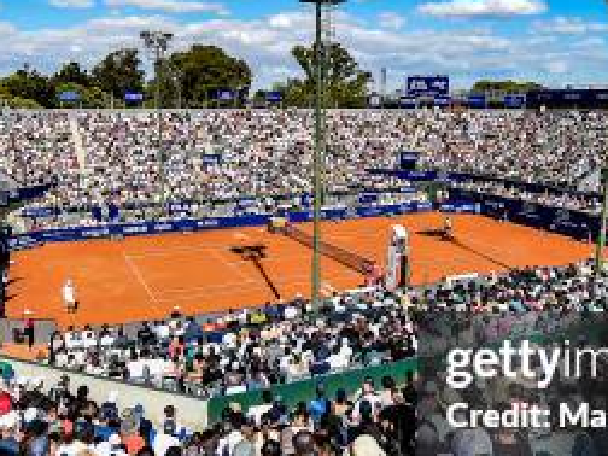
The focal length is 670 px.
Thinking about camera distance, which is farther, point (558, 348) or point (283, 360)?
point (283, 360)

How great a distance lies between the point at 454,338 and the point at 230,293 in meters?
19.7

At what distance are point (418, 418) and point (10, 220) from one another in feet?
128

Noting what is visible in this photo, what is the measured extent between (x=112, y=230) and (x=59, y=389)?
33.0 m

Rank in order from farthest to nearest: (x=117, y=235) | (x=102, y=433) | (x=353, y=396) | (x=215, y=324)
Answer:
(x=117, y=235) > (x=215, y=324) > (x=353, y=396) > (x=102, y=433)

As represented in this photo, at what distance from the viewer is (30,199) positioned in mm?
49131

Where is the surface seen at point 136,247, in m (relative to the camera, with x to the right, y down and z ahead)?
(-11.04, 1.25, 43.80)

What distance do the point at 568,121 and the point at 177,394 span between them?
6261 cm

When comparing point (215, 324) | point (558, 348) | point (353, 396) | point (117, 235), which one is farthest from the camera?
point (117, 235)

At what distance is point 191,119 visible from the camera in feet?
222

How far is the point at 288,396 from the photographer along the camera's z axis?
15.0 metres

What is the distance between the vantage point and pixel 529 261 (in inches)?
1629

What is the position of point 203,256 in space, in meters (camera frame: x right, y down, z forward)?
(-6.29, 1.78, 41.70)

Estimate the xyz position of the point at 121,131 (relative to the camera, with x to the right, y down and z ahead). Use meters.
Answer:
(-17.19, -9.07, 62.63)

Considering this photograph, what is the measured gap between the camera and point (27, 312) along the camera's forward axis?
103 ft

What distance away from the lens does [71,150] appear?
58.0 metres

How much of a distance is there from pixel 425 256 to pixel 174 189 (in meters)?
21.2

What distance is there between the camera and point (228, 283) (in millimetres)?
36375

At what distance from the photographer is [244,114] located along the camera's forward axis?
71916mm

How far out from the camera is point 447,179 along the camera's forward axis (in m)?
62.3

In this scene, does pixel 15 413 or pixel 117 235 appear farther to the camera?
pixel 117 235

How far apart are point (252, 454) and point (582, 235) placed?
44378mm

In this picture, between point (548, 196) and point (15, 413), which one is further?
point (548, 196)
